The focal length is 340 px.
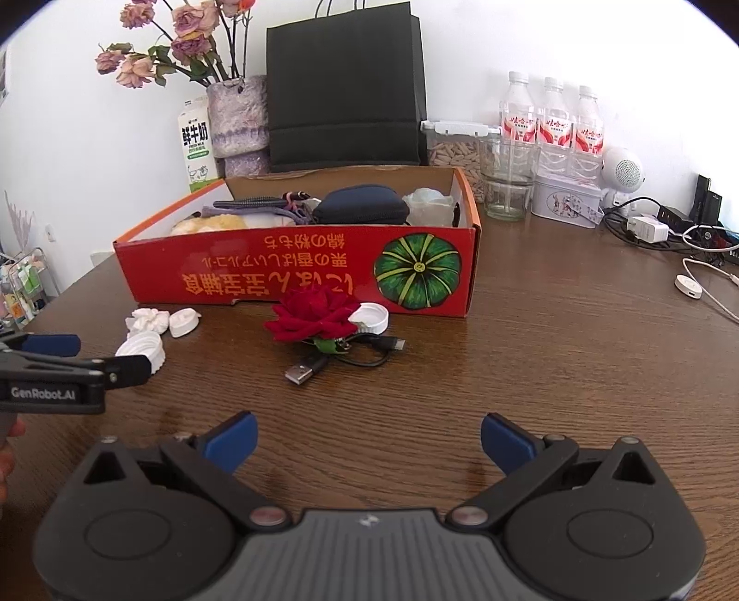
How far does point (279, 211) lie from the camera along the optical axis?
0.343 metres

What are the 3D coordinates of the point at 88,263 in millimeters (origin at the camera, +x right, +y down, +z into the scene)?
(-1131, -281, 1011)

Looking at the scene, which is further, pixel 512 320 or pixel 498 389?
pixel 512 320

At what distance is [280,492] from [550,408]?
15.1 centimetres

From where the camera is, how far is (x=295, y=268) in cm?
24.2

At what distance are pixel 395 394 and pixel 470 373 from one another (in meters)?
0.049

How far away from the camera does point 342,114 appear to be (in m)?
0.451

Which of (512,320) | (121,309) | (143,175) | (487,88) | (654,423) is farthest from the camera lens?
(143,175)

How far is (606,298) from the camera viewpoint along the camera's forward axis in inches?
10.42

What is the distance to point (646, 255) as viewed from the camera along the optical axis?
0.348m

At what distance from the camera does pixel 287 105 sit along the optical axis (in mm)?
459

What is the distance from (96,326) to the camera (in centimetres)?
27.3

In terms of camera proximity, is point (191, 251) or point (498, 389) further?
point (191, 251)

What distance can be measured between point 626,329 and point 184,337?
0.360m

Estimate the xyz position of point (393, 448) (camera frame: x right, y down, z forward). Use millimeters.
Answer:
(11, 57, 164)

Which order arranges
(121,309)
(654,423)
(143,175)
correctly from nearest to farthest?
1. (654,423)
2. (121,309)
3. (143,175)

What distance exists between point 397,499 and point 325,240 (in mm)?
164

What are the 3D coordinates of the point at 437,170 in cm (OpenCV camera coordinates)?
(8.2, -20.0, 38.2)

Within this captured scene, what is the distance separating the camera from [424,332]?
23.6 centimetres

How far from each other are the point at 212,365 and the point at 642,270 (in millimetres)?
455

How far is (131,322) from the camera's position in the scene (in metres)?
0.240

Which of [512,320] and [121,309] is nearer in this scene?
[512,320]

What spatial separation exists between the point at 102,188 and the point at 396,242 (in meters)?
1.125
